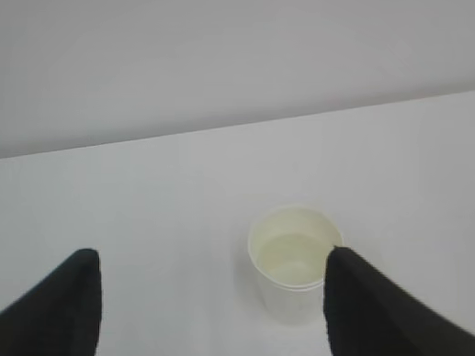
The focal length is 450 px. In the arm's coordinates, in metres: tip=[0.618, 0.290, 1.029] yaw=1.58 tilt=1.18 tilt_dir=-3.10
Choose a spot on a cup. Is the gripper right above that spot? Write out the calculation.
Cup: pixel (295, 261)
Where the gripper would land: below the image
Gap right in the image ≈ 0.062 m
Gap up in the image ≈ 0.174 m
Image right, in the arm's axes = (cos(yaw), sin(yaw)) = (cos(1.58), sin(1.58)) = (-0.009, 1.000)
Image up, in the arm's axes = (-sin(yaw), cos(yaw)) = (-1.000, -0.009)
Move = gap right * image right + gap up * image up = 0.062 * (-0.009, 1.000) + 0.174 * (-1.000, -0.009) = (-0.175, 0.060) m
New position = tip + move = (0.618, 0.290) + (-0.175, 0.060) = (0.443, 0.350) m
Distance to move = sqrt((-0.175)^2 + 0.060^2) = 0.185 m
Lined up (within 0.02 m)? 0.185 >= 0.02, so no
